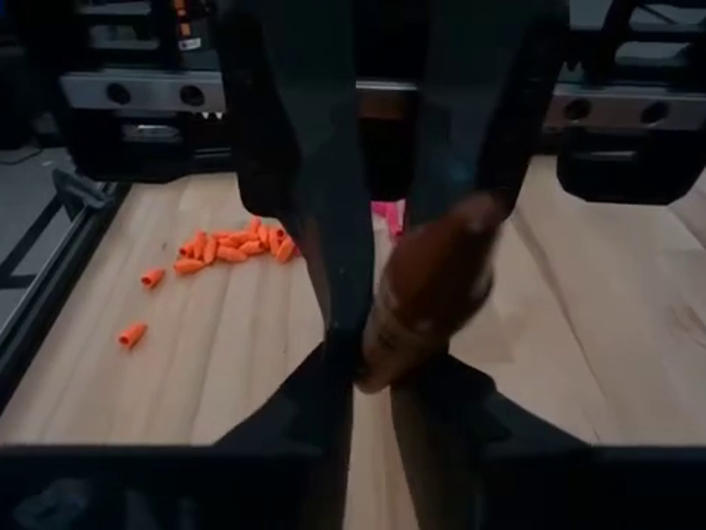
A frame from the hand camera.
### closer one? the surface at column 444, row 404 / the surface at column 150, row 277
the surface at column 444, row 404

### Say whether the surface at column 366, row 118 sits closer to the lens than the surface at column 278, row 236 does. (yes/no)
yes

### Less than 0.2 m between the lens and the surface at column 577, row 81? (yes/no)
yes

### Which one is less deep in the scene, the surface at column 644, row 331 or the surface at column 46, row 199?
the surface at column 644, row 331

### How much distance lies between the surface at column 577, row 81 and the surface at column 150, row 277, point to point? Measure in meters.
~0.348 m

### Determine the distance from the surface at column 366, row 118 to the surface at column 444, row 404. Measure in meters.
~0.082 m

